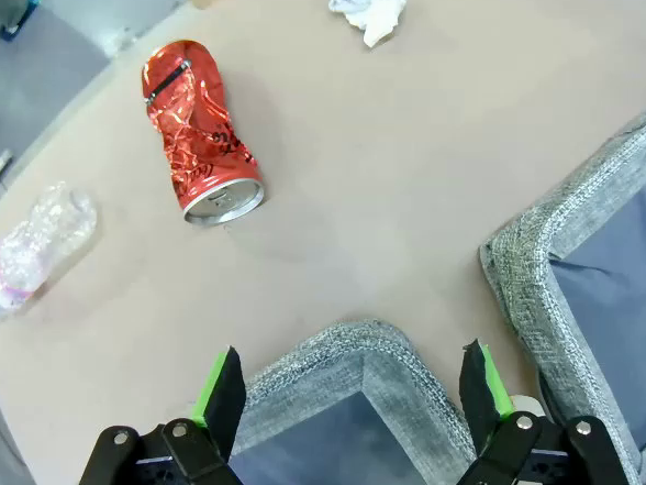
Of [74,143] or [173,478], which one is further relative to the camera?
[74,143]

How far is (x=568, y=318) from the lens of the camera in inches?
5.53

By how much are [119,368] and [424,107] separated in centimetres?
28.8

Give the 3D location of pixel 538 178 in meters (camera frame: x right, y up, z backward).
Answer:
(0.139, 0.042, -0.229)

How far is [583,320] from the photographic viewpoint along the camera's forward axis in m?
0.20

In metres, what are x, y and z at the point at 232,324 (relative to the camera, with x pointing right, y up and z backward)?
(-0.059, -0.053, -0.251)

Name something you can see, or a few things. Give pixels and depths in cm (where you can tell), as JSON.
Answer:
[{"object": "crumpled white paper ball", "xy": [370, 9], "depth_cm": 25.5}, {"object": "crushed red can", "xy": [200, 132], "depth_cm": 22.8}, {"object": "clear pink-labelled bottle", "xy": [34, 254]}]

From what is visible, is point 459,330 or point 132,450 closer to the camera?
point 132,450

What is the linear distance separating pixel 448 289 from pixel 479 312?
0.94 inches

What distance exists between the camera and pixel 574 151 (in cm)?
22.7

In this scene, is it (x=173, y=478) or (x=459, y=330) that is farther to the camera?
(x=459, y=330)

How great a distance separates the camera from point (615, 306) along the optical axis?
0.663 feet

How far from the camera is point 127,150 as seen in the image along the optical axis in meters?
0.28

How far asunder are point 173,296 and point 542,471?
9.56 inches

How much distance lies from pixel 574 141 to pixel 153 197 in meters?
0.30

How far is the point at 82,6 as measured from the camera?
131.7 cm

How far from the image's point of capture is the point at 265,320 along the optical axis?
0.25m

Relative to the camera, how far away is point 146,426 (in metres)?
0.25
